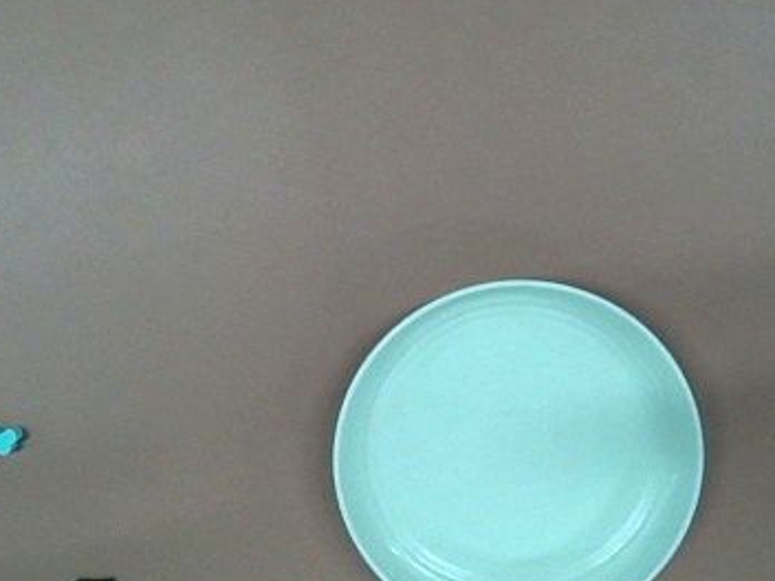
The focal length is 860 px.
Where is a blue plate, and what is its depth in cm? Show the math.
Position in the image: (518, 439)
Endpoints: (335, 458), (703, 458)
Apparent size = 703 - 335 = 368 px
True size: about 19.8 cm
Depth = focal length * true size / apparent size = 860 * 19.8 / 368 = 46.3 cm
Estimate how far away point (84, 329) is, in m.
0.47
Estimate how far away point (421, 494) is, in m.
0.48
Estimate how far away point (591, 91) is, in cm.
45.2
